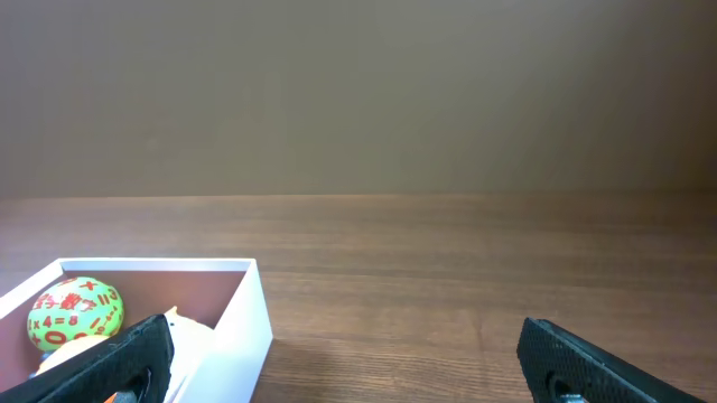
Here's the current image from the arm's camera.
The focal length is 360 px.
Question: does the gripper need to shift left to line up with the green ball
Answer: yes

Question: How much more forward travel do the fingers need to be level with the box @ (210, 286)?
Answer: 7.5 in

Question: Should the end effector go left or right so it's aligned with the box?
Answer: left

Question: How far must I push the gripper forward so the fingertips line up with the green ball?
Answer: 5.9 in

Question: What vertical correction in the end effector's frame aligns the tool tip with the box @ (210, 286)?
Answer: down by 5.2 in

